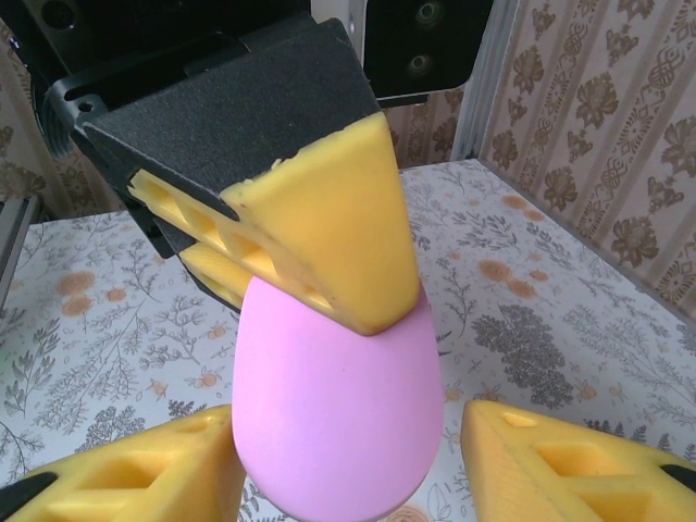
Query: Compute the x-y correction (end-effector frame, no approach) needed to point the gripper at the case. (Unit: millimeters) Use a full sentence.
Result: 6 millimetres to the left and 20 millimetres up should do it.
